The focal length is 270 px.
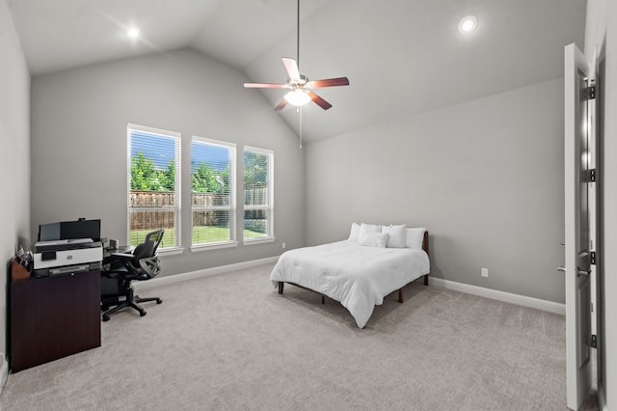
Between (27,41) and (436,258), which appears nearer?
(27,41)

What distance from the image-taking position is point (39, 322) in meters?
2.21

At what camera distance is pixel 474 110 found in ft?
12.7

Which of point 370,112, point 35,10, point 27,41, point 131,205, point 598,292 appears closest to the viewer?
point 598,292

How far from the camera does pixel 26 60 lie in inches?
114

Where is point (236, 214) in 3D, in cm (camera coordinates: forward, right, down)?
(526, -138, 18)

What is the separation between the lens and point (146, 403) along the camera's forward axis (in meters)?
1.77

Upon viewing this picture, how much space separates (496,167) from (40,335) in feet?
17.0

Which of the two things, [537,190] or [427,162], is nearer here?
[537,190]

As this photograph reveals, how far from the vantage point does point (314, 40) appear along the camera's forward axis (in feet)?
13.2

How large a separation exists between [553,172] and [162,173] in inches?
210

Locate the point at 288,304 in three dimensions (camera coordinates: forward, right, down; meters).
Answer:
(3.49, -0.25, 1.26)

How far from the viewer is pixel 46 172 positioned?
333cm

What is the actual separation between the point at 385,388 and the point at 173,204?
3.95m

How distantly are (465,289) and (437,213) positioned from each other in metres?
1.16

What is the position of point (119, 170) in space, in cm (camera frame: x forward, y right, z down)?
(387, -267, -50)

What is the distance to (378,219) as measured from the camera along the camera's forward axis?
16.5 ft

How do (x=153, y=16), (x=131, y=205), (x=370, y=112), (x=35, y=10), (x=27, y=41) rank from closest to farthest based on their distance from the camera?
(x=35, y=10)
(x=27, y=41)
(x=153, y=16)
(x=131, y=205)
(x=370, y=112)

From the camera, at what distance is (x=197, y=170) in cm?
473

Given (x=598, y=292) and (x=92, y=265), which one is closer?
(x=598, y=292)

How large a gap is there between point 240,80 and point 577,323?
561 centimetres

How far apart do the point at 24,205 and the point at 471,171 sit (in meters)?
5.43

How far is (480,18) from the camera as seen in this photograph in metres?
3.04
